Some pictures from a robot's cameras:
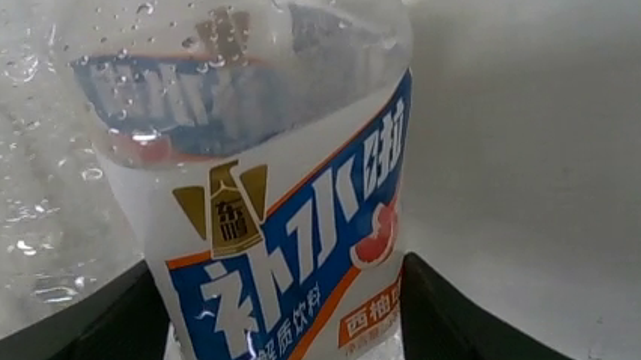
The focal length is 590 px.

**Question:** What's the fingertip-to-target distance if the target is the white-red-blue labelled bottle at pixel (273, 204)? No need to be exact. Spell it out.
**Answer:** five centimetres

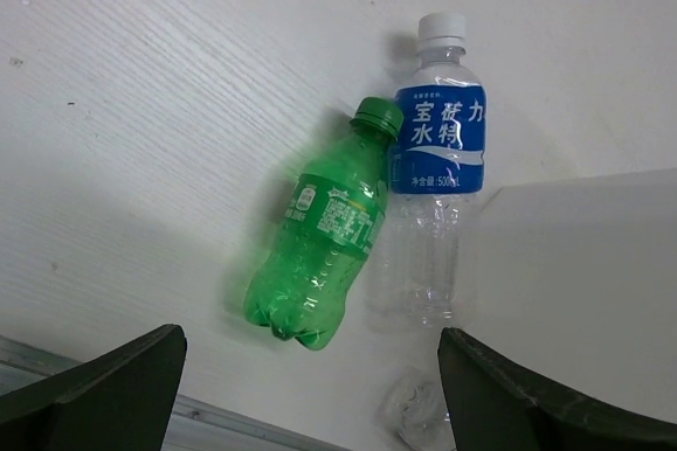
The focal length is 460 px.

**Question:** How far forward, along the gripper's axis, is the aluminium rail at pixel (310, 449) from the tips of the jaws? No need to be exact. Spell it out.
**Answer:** five centimetres

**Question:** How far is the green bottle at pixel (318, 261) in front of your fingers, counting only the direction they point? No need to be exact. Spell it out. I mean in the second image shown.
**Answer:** ten centimetres

